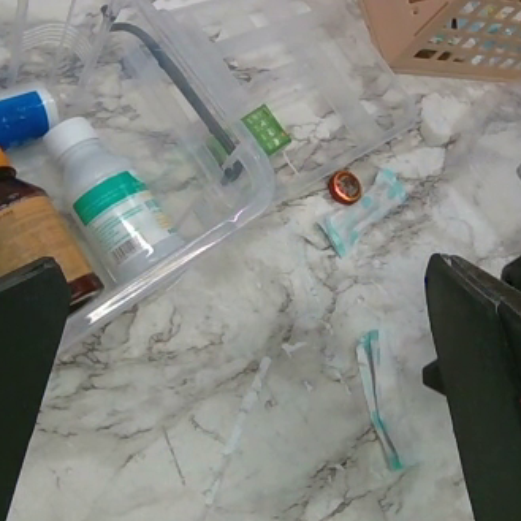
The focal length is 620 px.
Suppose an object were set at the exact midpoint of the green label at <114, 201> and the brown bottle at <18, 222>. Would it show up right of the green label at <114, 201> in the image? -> no
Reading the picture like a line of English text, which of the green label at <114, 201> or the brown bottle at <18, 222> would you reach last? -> the green label
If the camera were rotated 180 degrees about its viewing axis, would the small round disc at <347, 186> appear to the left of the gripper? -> yes
